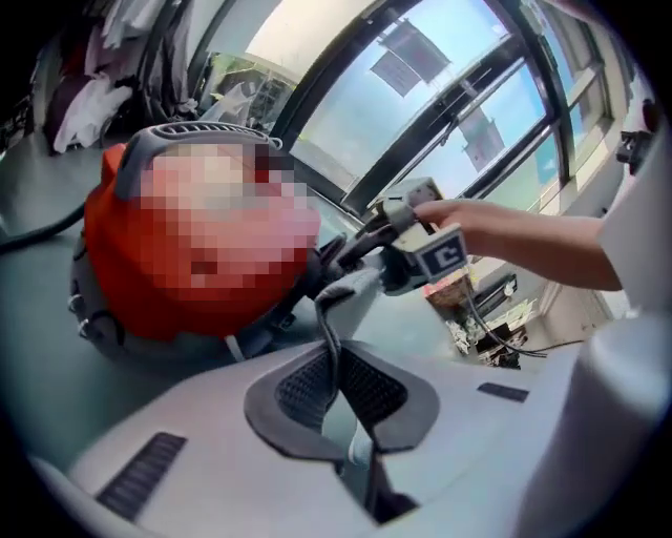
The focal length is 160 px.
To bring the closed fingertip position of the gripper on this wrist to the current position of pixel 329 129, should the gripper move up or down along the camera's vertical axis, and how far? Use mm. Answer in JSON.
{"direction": "up", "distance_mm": 1018}

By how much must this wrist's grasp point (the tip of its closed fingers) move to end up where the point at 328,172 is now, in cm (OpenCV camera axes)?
(-6.2, -79.5, 101.3)

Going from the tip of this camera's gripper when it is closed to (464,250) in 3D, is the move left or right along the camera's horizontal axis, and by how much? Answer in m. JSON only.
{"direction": "right", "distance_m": 0.131}

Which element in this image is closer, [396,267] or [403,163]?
[396,267]

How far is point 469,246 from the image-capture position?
0.497ft

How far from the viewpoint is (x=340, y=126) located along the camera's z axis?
34.62 inches

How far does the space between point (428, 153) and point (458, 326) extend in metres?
1.808

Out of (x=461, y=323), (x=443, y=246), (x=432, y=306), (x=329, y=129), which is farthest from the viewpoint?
(x=461, y=323)

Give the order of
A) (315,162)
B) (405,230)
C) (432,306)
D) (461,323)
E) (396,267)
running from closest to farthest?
(405,230) → (396,267) → (315,162) → (432,306) → (461,323)

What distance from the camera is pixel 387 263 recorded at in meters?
0.231

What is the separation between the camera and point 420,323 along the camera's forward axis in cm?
111.6

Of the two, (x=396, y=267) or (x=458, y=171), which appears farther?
(x=458, y=171)

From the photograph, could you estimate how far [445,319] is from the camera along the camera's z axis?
1515 millimetres

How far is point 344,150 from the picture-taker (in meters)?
1.001

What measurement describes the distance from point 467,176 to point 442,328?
144.0 centimetres

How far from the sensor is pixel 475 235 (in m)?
0.142

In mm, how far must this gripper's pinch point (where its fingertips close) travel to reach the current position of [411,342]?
1031

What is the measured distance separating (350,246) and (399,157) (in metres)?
1.185

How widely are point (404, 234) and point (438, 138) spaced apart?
51.33 inches

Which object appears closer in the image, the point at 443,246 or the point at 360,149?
the point at 443,246

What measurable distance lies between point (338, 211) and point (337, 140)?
1.799 feet

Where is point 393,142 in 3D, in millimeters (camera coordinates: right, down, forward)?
(416, -902, 923)

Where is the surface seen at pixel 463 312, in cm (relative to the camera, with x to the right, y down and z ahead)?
(184.3, 63.9, 186.9)

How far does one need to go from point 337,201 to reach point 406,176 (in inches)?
23.90

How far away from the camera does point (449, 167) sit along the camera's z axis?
1003 mm

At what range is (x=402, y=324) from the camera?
96.2 centimetres

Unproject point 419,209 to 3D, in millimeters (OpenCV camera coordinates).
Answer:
(105, -73, 178)
